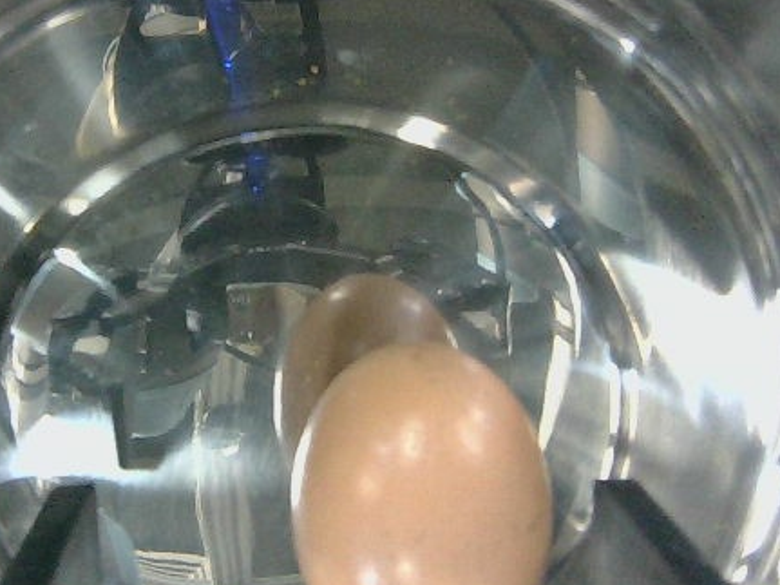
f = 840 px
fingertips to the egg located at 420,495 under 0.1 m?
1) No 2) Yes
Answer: 2
